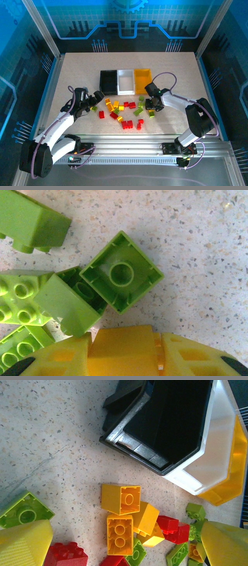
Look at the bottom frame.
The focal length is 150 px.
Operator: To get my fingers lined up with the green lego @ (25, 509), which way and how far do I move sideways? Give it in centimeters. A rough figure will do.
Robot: left by 8 centimeters
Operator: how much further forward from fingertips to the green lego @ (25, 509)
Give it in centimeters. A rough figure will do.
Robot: 3 centimeters
